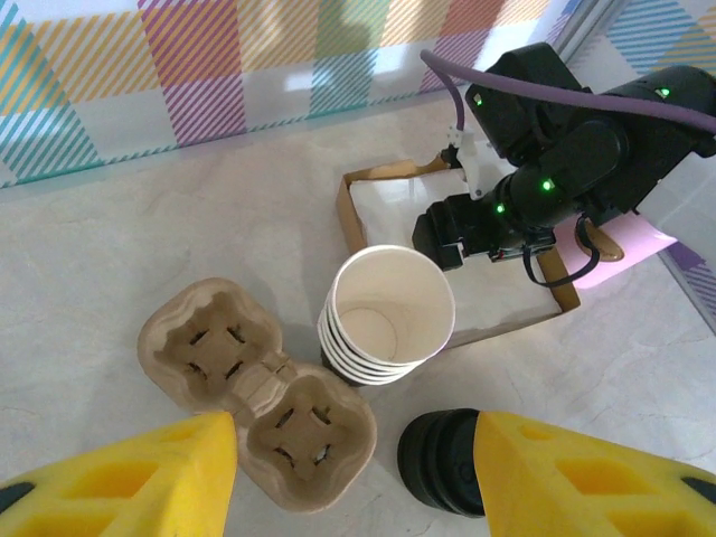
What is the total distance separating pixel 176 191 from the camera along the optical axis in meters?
0.504

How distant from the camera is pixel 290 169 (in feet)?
1.780

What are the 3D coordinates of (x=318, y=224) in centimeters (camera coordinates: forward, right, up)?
(51.8, -3.9, 5.4)

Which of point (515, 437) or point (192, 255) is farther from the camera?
point (192, 255)

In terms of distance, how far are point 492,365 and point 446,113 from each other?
1.176ft

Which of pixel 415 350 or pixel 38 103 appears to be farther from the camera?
pixel 38 103

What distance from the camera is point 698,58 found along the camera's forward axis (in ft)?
1.799

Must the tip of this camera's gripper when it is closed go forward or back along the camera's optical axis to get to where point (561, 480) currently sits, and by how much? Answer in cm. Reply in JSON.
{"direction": "back", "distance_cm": 3.0}

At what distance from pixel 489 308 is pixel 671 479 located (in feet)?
1.401

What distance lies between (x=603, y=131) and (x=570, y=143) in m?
0.022

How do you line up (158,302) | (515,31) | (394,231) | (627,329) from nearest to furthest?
1. (158,302)
2. (394,231)
3. (627,329)
4. (515,31)

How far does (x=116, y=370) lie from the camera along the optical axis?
1.369ft

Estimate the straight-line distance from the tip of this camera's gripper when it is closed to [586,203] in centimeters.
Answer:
26.4

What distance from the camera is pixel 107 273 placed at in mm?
453

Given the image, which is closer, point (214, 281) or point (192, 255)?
point (214, 281)

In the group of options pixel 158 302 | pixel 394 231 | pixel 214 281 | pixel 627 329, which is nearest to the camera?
pixel 214 281

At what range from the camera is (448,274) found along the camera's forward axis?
0.486 metres

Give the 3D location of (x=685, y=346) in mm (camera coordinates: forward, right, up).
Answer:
(540, 414, -95)

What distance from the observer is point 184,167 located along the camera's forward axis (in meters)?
0.519

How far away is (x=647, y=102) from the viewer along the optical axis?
0.233 metres

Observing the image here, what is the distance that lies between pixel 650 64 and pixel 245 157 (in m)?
0.568

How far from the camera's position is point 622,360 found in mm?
517

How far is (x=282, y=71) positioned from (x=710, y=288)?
2.151 ft

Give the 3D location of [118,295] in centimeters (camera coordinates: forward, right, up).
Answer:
(44.6, -23.8, -2.6)

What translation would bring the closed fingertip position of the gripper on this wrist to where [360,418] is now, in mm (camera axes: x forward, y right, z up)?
(281, 7, -92)

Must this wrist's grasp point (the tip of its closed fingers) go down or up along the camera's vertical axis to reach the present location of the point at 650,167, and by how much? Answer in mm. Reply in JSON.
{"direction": "up", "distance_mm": 93}

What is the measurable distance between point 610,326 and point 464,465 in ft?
0.964
